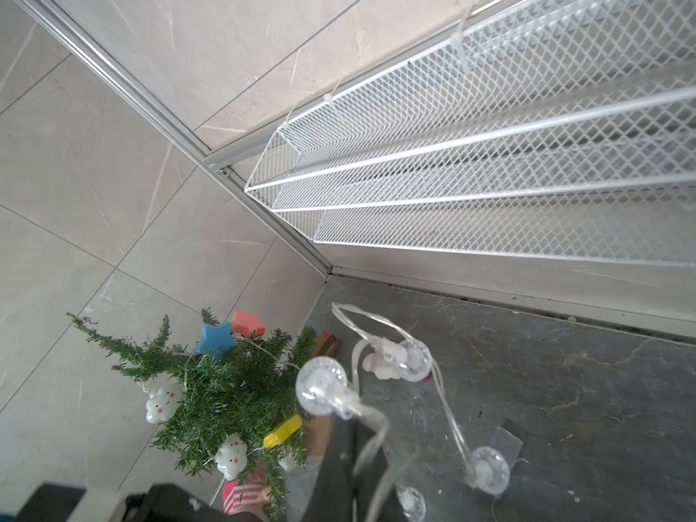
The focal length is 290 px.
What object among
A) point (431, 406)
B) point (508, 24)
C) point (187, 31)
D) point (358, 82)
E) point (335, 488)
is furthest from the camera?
point (431, 406)

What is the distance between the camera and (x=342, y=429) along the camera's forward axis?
0.275 feet

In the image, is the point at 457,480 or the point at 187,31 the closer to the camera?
the point at 187,31

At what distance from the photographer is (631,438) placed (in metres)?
0.337

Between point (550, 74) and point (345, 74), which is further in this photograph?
point (345, 74)

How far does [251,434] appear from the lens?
0.433 metres

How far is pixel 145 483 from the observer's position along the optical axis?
66.8cm

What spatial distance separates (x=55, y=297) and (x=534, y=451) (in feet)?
2.692

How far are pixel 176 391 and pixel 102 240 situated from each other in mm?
348

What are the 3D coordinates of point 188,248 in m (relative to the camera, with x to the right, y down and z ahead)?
(-0.365, -0.027, 0.687)

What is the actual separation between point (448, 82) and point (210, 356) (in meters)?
0.416

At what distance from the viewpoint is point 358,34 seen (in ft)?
0.905

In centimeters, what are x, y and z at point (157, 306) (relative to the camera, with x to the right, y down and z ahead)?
(-41.4, 9.3, 65.6)

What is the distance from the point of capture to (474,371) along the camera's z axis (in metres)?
0.485

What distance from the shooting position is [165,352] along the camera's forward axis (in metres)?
0.419

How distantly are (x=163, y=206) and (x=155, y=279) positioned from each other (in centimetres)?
14.8

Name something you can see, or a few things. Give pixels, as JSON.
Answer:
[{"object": "string light", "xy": [321, 390]}]

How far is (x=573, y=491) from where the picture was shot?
0.345m
